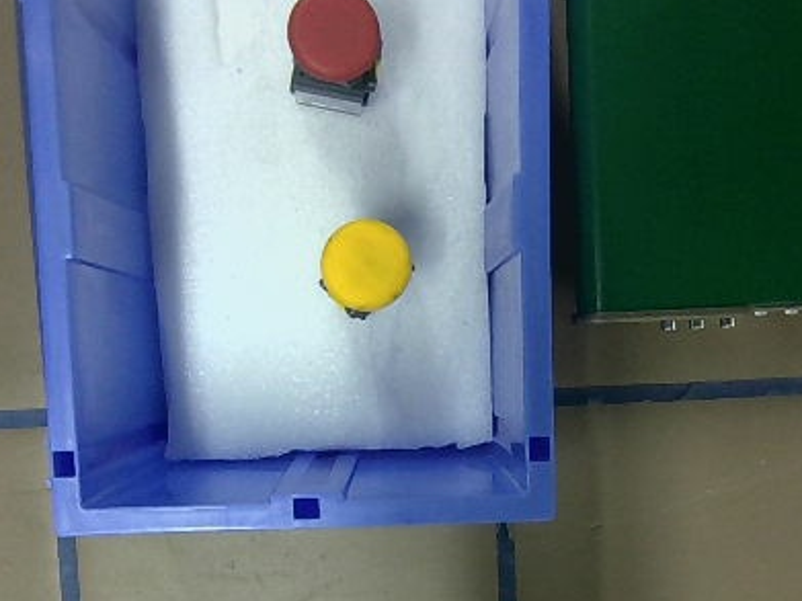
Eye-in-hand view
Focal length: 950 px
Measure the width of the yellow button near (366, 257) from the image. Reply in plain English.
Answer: The yellow button near (366, 257) is roughly 0.04 meters across.
